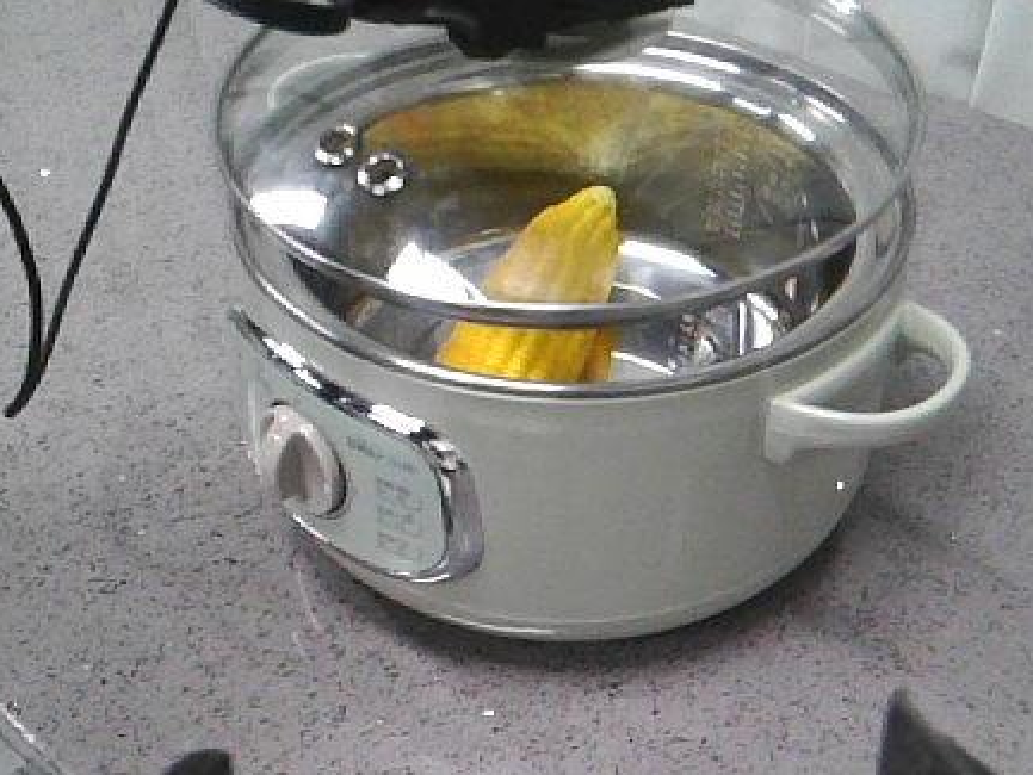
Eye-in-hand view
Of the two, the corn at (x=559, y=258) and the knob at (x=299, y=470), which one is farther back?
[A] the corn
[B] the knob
A
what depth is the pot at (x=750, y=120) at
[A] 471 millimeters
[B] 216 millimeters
A
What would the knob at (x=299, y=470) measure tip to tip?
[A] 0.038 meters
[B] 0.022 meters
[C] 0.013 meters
A
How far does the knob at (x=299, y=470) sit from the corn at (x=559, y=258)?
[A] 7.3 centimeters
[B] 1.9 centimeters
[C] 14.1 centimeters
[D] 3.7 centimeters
C
